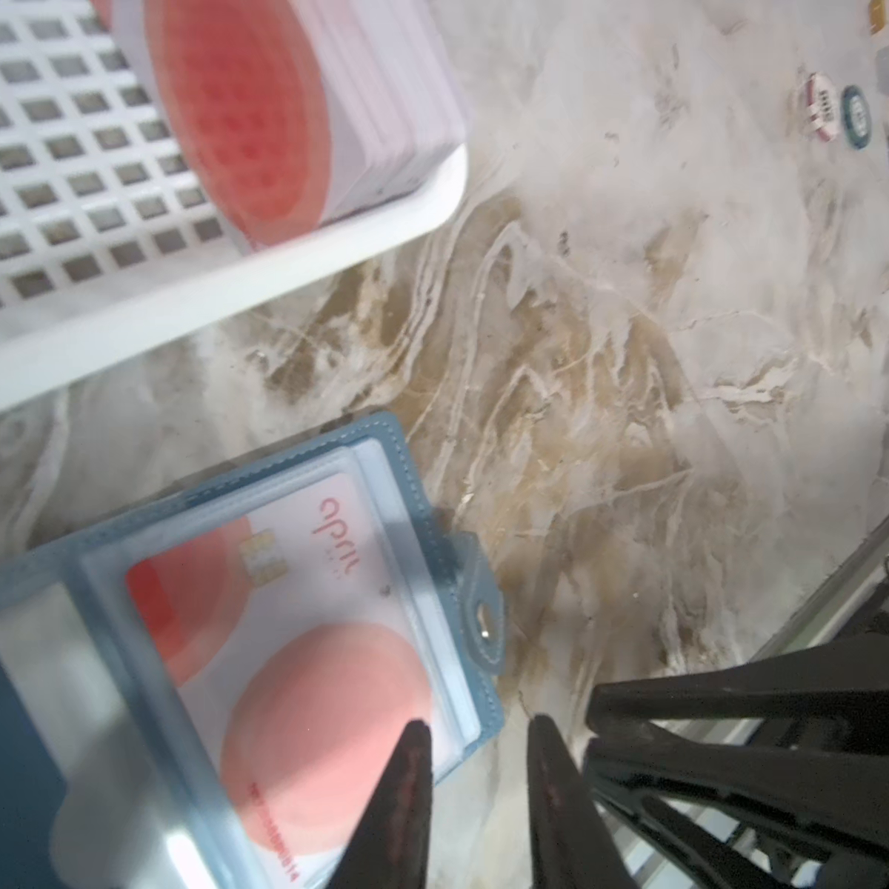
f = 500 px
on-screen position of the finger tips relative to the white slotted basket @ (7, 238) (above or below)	below
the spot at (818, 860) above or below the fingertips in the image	below
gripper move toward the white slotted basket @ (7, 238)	99 millimeters left; 81 millimeters up; 55 millimeters forward
